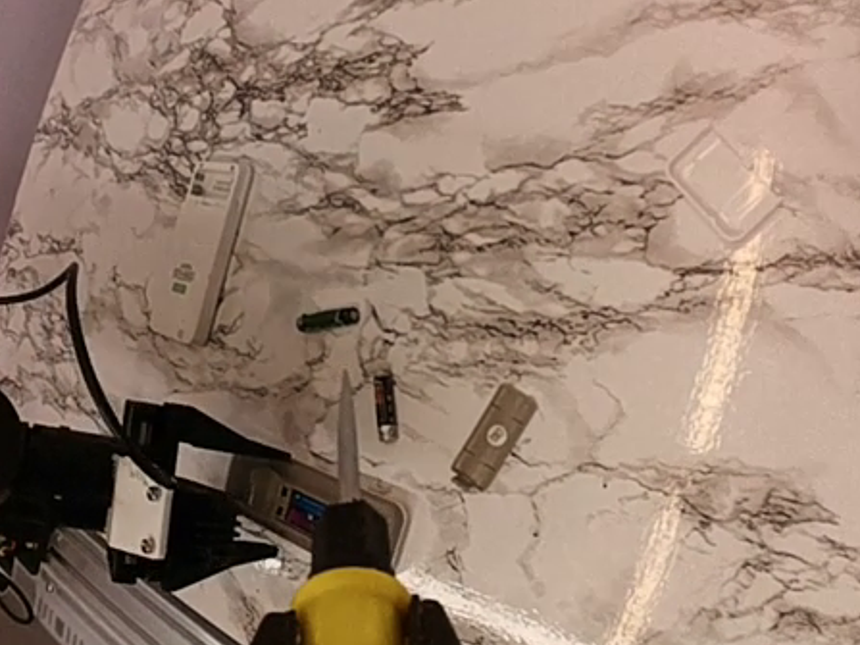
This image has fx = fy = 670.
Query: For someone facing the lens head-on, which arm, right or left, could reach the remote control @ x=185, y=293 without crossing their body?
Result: right
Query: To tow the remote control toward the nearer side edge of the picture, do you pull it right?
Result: no
